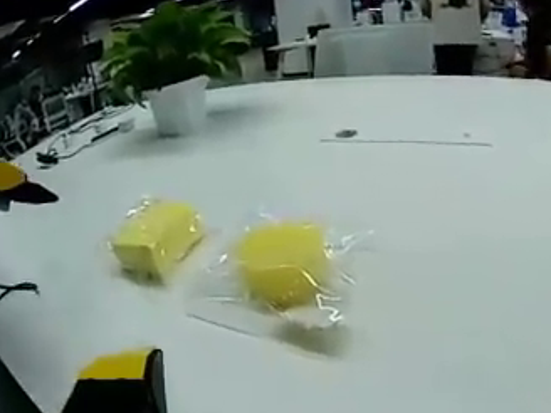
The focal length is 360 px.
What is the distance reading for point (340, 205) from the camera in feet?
1.319

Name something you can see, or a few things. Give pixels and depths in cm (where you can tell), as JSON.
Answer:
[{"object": "rectangular block", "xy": [155, 237], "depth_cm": 34.8}, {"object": "clear plastic wrapper", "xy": [330, 250]}, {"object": "potted plant", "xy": [172, 61], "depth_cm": 74.5}, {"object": "rounder block", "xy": [283, 262], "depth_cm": 27.7}]

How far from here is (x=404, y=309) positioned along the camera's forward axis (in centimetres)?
24.8

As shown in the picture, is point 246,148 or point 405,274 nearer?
point 405,274

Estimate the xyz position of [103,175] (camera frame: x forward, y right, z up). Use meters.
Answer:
(0.720, -0.388, 0.064)

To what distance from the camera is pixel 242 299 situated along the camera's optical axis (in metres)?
0.302

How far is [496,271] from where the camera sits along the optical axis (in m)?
0.251

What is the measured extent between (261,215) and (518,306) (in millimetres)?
294

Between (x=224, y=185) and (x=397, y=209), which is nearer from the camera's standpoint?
(x=397, y=209)

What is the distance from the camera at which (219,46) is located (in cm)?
79.0

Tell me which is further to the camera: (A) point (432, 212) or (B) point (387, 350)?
(A) point (432, 212)

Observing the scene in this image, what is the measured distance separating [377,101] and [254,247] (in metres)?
0.601

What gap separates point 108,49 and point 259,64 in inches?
189.48

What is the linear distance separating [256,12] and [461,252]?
229.08 inches

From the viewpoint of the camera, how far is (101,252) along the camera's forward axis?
430 millimetres

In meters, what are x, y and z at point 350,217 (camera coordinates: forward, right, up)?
(0.376, 0.080, -0.012)

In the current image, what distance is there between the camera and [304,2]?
4.662 meters

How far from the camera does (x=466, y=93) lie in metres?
0.734
